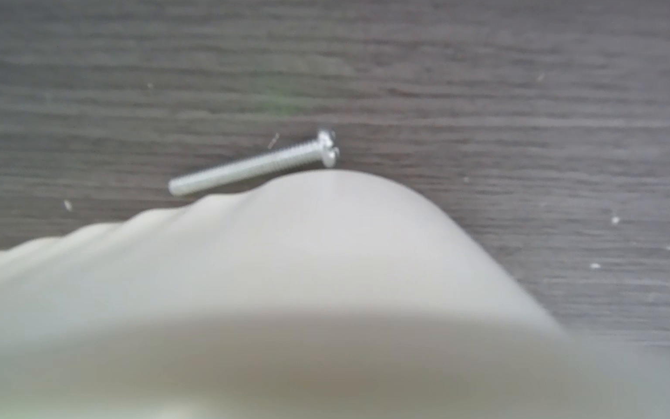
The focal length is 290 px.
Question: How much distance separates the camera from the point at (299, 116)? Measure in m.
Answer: 0.07 m

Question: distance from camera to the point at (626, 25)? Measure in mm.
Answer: 61 mm

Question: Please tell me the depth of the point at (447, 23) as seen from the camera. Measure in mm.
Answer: 63 mm

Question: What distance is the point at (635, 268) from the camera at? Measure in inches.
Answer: 3 in

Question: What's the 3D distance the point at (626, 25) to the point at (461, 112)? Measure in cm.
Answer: 4 cm

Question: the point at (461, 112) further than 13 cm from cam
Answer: no

